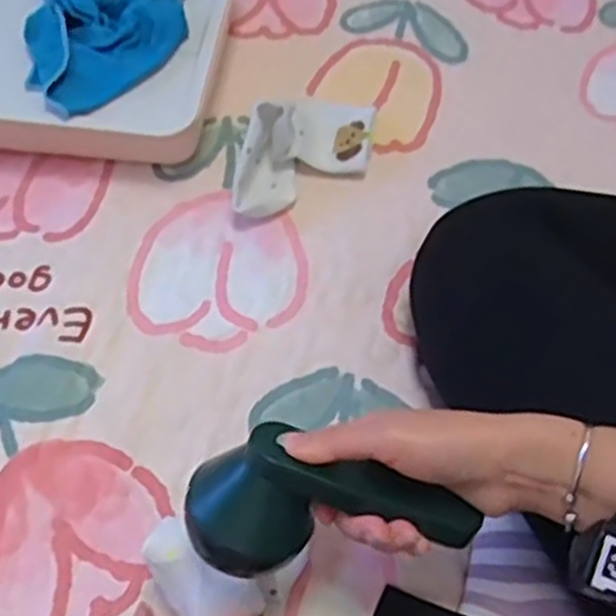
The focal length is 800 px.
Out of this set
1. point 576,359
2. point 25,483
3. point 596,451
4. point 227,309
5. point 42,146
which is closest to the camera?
point 596,451

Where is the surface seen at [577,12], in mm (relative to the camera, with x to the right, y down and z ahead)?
(272, -298, 774)

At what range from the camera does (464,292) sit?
1.738ft

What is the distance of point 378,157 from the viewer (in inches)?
27.59

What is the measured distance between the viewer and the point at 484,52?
752 mm

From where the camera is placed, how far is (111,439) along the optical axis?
0.59 meters

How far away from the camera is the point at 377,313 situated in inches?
24.68

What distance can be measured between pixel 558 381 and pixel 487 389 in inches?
1.93

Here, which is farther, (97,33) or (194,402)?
(97,33)

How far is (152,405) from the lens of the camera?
0.60 metres

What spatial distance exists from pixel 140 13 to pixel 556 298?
0.41 metres

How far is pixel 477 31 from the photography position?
771mm

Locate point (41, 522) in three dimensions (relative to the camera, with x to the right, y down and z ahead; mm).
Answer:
(-180, 144, 561)

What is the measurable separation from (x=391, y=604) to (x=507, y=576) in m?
0.08

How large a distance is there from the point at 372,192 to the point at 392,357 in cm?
15.7

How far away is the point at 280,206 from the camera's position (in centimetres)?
67.2

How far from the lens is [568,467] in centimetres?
41.3

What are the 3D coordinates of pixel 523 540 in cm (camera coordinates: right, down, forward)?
(14.1, 15.1, 52.5)

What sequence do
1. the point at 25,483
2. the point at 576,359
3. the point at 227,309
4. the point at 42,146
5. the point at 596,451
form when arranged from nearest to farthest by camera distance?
the point at 596,451, the point at 576,359, the point at 25,483, the point at 227,309, the point at 42,146

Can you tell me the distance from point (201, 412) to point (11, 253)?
21.7cm

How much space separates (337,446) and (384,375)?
0.18 meters

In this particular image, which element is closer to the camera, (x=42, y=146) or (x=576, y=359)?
(x=576, y=359)

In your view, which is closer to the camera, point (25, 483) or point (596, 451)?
point (596, 451)
